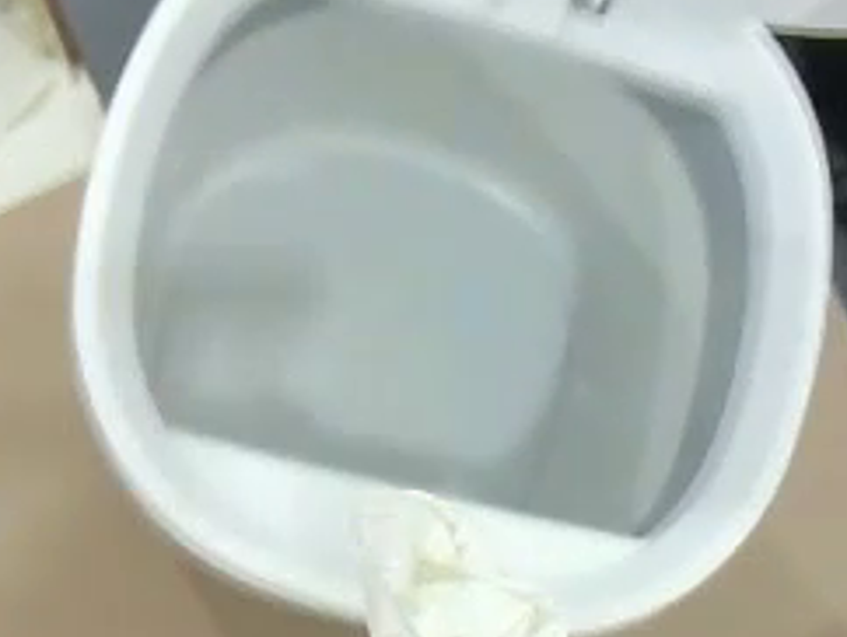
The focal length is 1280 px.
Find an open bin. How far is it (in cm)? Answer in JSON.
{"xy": [442, 292], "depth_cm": 35.4}
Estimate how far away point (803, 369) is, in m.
0.231
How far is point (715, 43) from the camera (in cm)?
23.5
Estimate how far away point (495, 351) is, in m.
0.354
